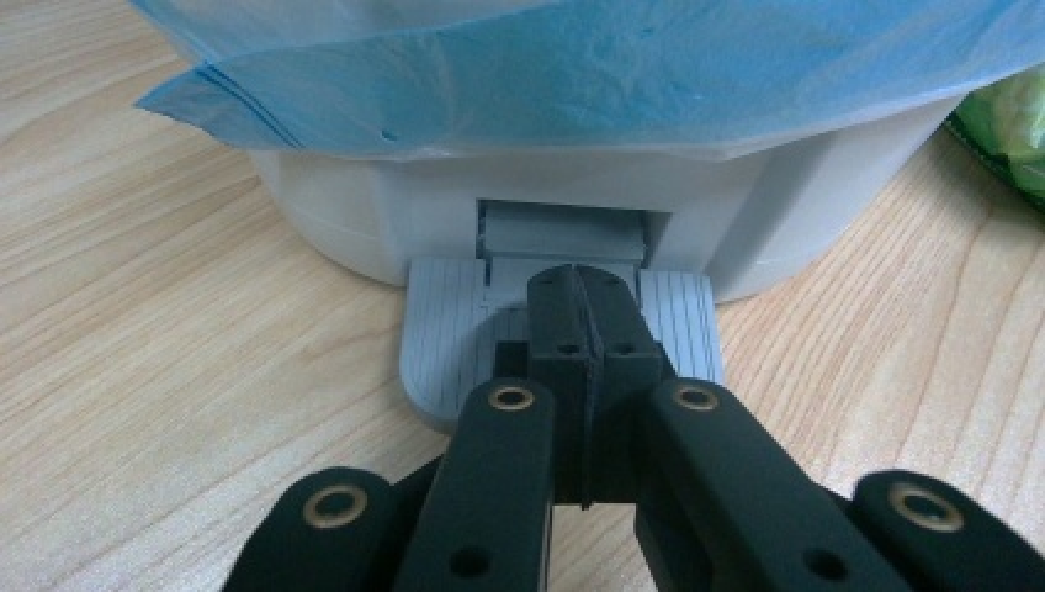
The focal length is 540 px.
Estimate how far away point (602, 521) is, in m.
0.105
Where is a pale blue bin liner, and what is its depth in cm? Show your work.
Location: (592, 75)
Endpoints: (166, 82), (1006, 76)
Size in the image = √((1006 - 166)² + (82 - 76)²) = 840 px
Real size ≈ 11.4 cm
Depth = focal length · real size / size in the image = 540 · 11.4 / 840 = 7.3 cm
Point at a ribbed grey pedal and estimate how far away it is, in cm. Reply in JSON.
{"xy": [447, 346], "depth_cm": 11.1}
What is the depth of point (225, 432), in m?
0.110
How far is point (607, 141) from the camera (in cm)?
8.0
